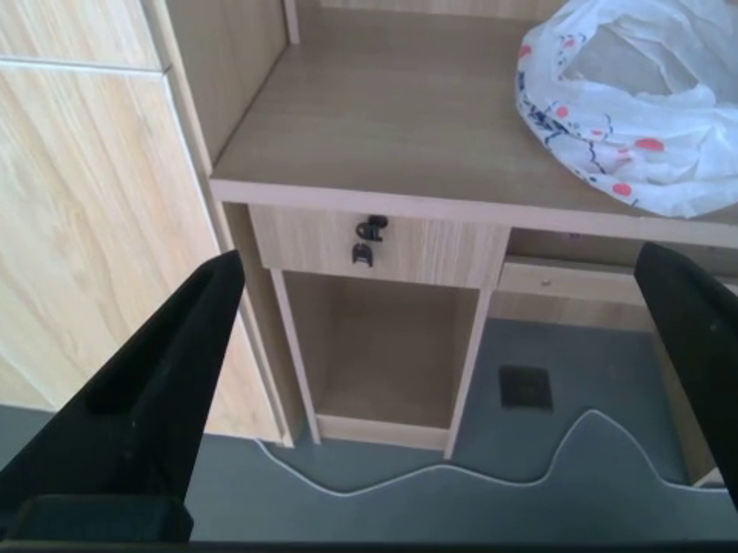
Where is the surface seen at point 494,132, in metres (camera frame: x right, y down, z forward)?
(0.140, -0.159, 0.562)

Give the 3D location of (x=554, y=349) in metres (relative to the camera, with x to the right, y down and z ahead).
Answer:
(0.418, 0.166, 1.119)

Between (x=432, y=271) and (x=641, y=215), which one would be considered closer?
(x=641, y=215)

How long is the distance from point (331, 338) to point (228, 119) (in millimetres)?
503

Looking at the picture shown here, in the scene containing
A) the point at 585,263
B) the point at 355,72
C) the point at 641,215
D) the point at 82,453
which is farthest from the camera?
the point at 355,72

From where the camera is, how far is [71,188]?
1.787 ft

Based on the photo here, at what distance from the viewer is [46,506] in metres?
0.07

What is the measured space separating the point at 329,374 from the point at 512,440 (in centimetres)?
38.8

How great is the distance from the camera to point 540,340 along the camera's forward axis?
3.720 feet

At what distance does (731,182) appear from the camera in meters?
0.47

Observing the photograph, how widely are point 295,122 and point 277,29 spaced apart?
0.17 meters

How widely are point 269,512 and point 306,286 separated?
457mm

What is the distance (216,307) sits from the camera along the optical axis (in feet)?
0.37

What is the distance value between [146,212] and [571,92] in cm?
44.7

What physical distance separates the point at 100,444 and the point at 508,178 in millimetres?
484

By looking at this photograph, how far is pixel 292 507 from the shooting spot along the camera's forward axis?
0.92 m

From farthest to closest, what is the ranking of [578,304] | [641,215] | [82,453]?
[578,304], [641,215], [82,453]

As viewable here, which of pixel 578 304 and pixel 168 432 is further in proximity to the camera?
pixel 578 304

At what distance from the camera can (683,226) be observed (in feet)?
1.54

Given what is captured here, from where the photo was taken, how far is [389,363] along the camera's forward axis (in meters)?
0.98

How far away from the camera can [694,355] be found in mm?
101

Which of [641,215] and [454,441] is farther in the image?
[454,441]

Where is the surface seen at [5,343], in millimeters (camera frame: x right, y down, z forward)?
(-559, 104, 801)
